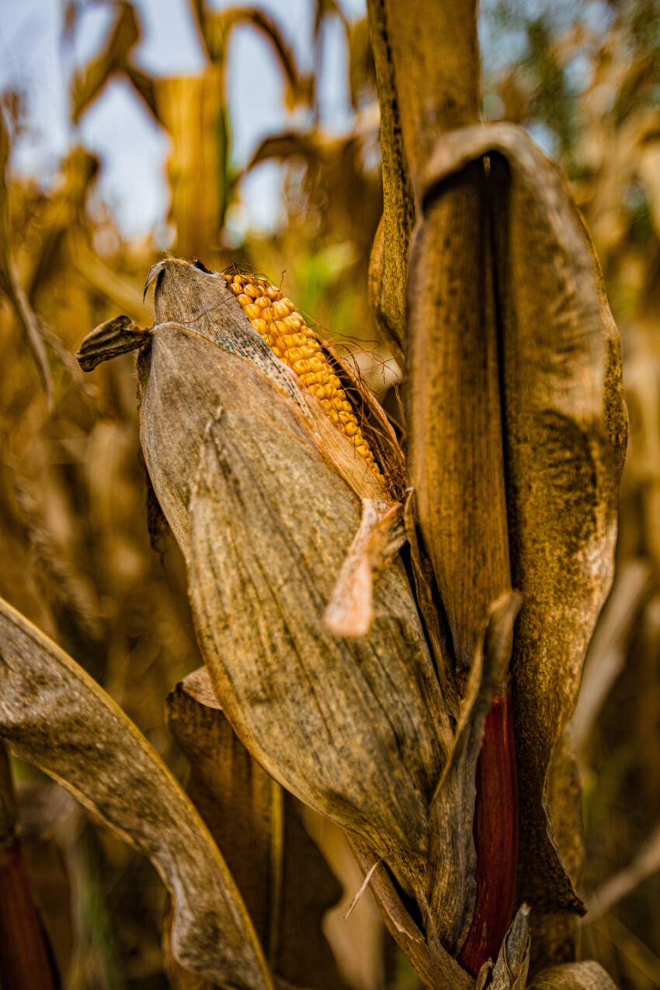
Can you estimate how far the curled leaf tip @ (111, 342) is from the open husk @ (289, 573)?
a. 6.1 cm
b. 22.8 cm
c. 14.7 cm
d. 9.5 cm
d. 9.5 cm

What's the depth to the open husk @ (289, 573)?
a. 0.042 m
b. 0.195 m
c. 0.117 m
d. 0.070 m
b. 0.195 m

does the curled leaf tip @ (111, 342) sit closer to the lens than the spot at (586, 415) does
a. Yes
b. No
b. No

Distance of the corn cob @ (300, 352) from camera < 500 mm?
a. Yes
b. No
a. Yes

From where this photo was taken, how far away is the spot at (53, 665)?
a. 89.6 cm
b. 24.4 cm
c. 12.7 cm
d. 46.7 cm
b. 24.4 cm

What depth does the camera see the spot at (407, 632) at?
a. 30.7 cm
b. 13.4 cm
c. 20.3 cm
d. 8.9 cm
c. 20.3 cm

